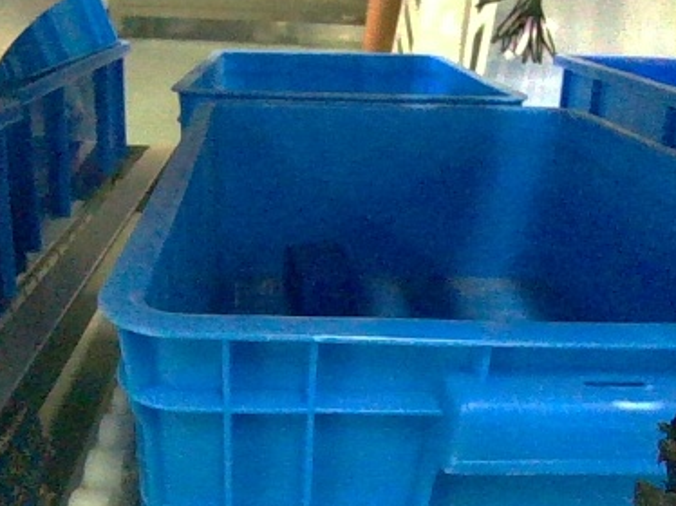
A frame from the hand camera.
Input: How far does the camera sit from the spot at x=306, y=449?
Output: 0.233 metres.
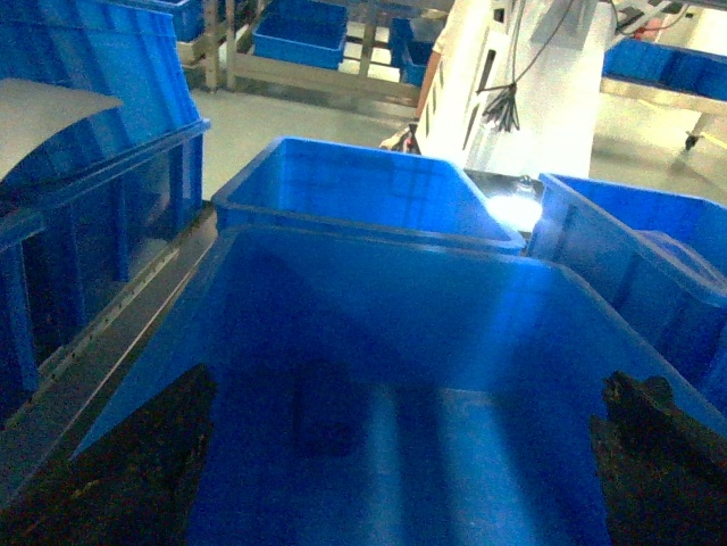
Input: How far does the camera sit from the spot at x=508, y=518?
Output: 0.370 metres.
